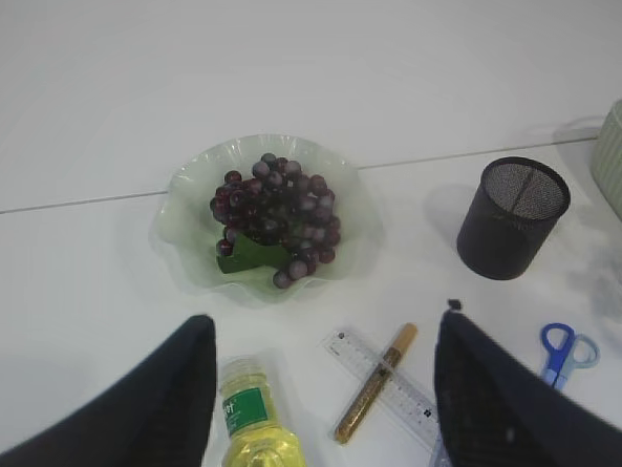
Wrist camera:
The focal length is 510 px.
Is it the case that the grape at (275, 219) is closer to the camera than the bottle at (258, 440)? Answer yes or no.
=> No.
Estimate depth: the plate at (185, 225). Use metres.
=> 0.536 metres.
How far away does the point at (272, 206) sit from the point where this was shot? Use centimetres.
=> 54.6 centimetres.
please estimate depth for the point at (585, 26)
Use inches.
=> 33.1 inches.
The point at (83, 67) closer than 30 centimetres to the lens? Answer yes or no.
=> No.
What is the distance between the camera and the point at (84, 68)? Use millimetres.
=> 742 millimetres.
